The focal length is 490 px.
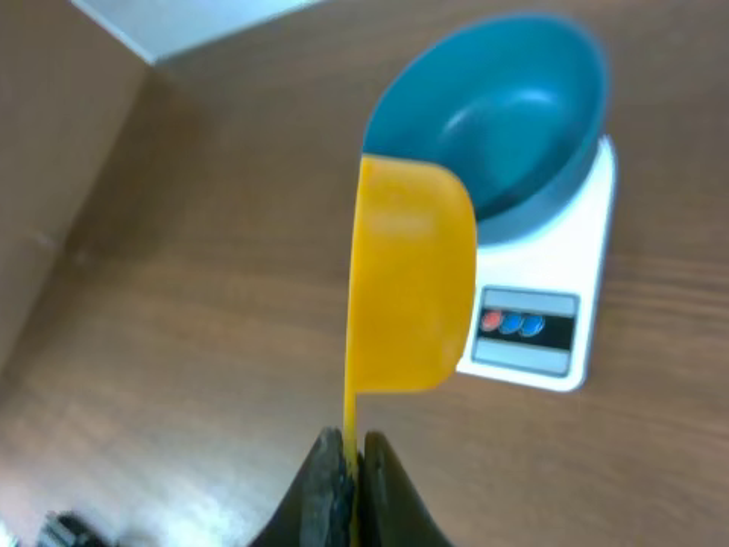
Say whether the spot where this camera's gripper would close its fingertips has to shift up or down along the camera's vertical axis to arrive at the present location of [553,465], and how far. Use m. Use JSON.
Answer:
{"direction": "down", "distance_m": 0.087}

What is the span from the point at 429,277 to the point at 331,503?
0.051m

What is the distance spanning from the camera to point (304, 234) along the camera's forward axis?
52.8 cm

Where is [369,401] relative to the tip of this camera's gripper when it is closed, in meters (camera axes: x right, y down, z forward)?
(0.006, 0.070, 0.308)

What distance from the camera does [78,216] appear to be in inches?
34.90

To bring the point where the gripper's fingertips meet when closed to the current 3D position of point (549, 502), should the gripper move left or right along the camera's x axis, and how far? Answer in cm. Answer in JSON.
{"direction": "right", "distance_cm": 11.6}

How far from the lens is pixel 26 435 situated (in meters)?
0.684

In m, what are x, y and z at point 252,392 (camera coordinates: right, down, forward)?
(-0.109, 0.116, 0.478)

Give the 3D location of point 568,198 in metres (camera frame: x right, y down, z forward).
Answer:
(0.125, -0.046, 0.302)

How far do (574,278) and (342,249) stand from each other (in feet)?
0.749

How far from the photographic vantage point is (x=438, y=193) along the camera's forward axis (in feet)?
0.355

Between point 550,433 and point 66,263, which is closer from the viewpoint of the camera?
point 550,433

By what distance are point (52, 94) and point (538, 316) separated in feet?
2.952

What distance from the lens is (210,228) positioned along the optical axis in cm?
63.3

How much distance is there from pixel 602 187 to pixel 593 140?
0.078 meters

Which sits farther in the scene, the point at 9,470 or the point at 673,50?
the point at 9,470

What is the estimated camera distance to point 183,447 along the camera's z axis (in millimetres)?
502

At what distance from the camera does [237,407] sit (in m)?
0.481

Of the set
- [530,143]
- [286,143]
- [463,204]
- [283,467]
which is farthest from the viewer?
[286,143]

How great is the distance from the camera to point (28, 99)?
32.05 inches

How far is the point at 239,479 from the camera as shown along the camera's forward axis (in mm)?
446

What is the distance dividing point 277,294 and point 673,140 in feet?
1.217

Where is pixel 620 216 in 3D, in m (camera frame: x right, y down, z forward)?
(0.182, -0.041, 0.352)

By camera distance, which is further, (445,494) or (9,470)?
(9,470)

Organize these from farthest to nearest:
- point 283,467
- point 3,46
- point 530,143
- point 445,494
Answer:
point 3,46 > point 283,467 > point 530,143 > point 445,494

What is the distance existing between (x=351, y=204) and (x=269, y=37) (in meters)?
0.408

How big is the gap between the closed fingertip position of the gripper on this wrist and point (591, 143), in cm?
24.5
